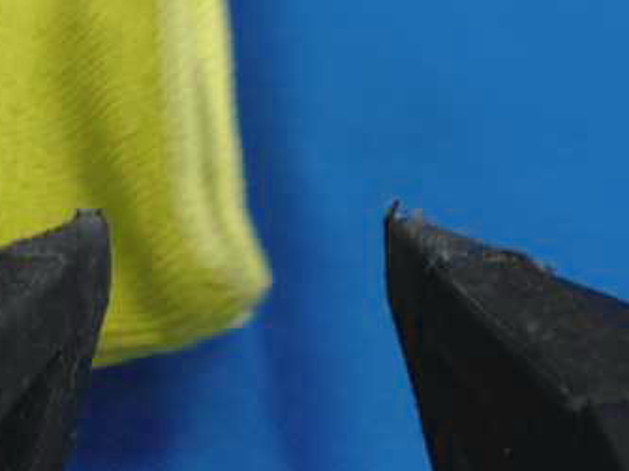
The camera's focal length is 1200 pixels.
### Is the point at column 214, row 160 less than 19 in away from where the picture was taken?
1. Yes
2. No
1

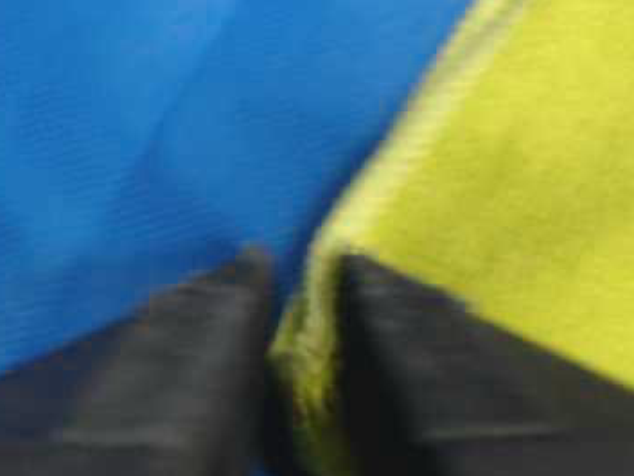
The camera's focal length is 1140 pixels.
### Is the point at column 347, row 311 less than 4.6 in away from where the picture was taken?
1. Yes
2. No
2

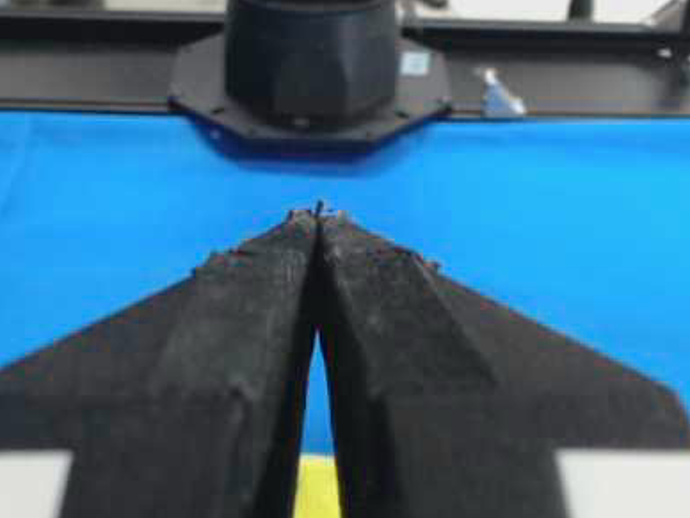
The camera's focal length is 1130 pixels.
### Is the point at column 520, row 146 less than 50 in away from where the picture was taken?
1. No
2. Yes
2

